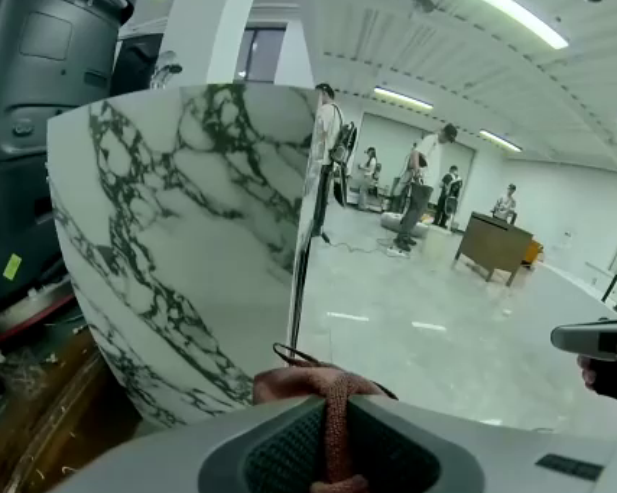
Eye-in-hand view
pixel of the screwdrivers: can't see any screwdrivers
the surface at (x=181, y=237) depth (from camera): 10.6 inches
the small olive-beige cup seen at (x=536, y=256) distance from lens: not in this picture
